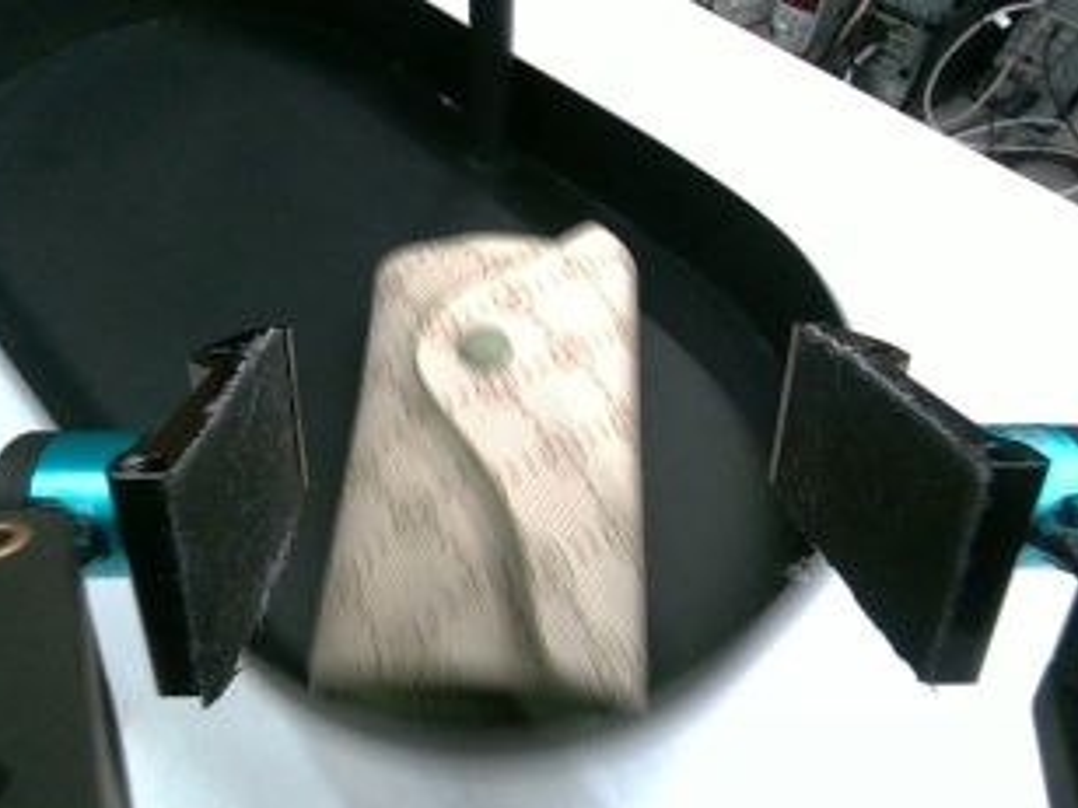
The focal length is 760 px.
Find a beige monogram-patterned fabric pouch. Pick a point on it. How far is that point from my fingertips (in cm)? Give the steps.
Where the fingertips would meet: pixel (538, 463), depth ≈ 11.2 cm
Beige monogram-patterned fabric pouch: pixel (481, 606), depth ≈ 12.7 cm
Ahead = object depth - fingertip depth = 12.7 - 11.2 = 1.5 cm
Right of the fingertips ≈ -0.8 cm
Down from the fingertips ≈ 2.5 cm
Straight-line distance = sqrt(ahead^2 + right^2 + down^2) = sqrt(1.5^2 + (-0.8)^2 + 2.5^2) = 3.0 cm
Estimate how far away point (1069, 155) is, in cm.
117.1
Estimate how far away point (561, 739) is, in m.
0.140
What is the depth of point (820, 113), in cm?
27.2
